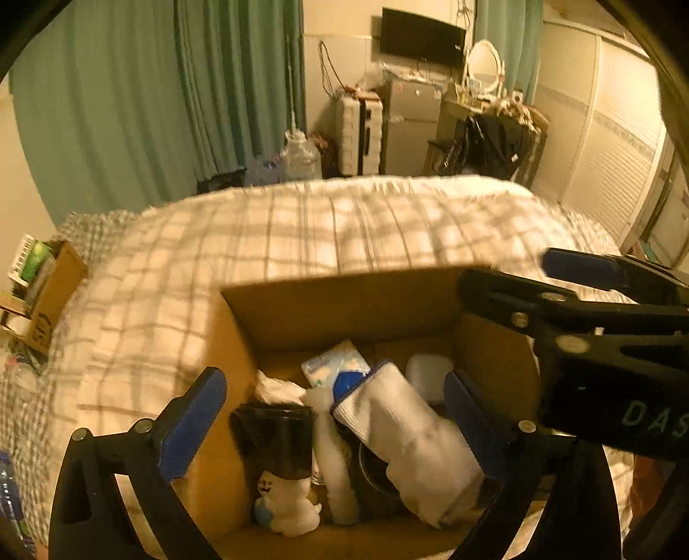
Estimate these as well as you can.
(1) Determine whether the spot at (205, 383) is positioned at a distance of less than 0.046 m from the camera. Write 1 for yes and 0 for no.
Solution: 0
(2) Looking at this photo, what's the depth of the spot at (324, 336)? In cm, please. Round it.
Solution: Close to 26 cm.
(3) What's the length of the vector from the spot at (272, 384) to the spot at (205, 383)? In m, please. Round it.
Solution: approx 0.15 m
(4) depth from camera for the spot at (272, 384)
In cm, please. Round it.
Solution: Close to 23 cm.
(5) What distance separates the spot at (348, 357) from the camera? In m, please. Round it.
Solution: Roughly 0.25 m.
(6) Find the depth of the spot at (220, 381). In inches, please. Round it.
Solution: Somewhere near 4 in.
